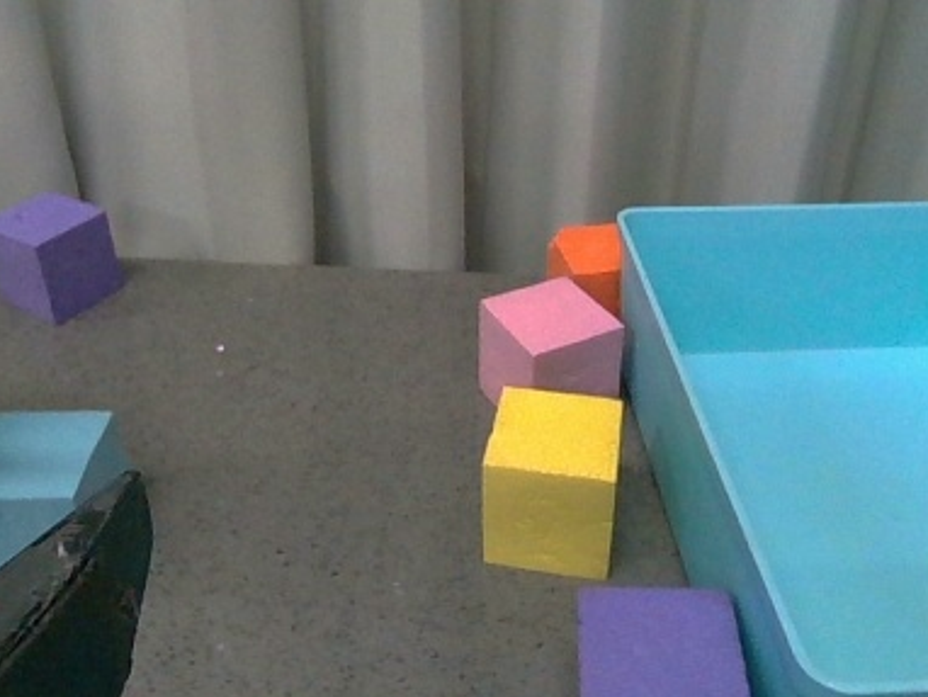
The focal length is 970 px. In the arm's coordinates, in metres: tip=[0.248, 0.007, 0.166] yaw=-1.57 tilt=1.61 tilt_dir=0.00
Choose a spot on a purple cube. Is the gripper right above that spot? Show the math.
Purple cube: at (666, 688)
Where the gripper would land: below the image
Error right in the image ≈ 0.062 m
Error up in the image ≈ 0.152 m
Image right, in the arm's axes = (cos(yaw), sin(yaw)) = (cos(-1.57), sin(-1.57)) = (0.001, -1.000)
Image up, in the arm's axes = (-sin(yaw), cos(yaw)) = (1.000, 0.001)
Move = error right × image right + error up × image up = 0.062 × (0.001, -1.000) + 0.152 × (1.000, 0.001) = (0.152, -0.062) m
Target = tip + move = (0.248, 0.007) + (0.152, -0.062) = (0.400, -0.055) m
Length of the move = √(0.152² + (-0.062)²) = 0.164 m
Lined up (within 0.02 m)? 0.164 ≥ 0.02, so no
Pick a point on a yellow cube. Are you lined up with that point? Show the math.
Yellow cube: at (552, 452)
Where the gripper would land: below the image
Error right in the image ≈ 0.033 m
Error up in the image ≈ 0.273 m
Image right, in the arm's axes = (cos(yaw), sin(yaw)) = (cos(-1.57), sin(-1.57)) = (0.001, -1.000)
Image up, in the arm's axes = (-sin(yaw), cos(yaw)) = (1.000, 0.001)
Move = error right × image right + error up × image up = 0.033 × (0.001, -1.000) + 0.273 × (1.000, 0.001) = (0.273, -0.033) m
Target = tip + move = (0.248, 0.007) + (0.273, -0.033) = (0.521, -0.026) m
Length of the move = √(0.273² + (-0.033)²) = 0.275 m
Lined up (within 0.02 m)? 0.275 ≥ 0.02, so no
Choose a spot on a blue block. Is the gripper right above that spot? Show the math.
Blue block: at (35, 465)
Where the gripper would land: below the image
Error right in the image ≈ -0.199 m
Error up in the image ≈ 0.264 m
Image right, in the arm's axes = (cos(yaw), sin(yaw)) = (cos(-1.57), sin(-1.57)) = (0.001, -1.000)
Image up, in the arm's axes = (-sin(yaw), cos(yaw)) = (1.000, 0.001)
Move = error right × image right + error up × image up = -0.199 × (0.001, -1.000) + 0.264 × (1.000, 0.001) = (0.264, 0.199) m
Target = tip + move = (0.248, 0.007) + (0.264, 0.199) = (0.512, 0.206) m
Length of the move = √(0.264² + 0.199²) = 0.331 m
Lined up (within 0.02 m)? 0.331 ≥ 0.02, so no
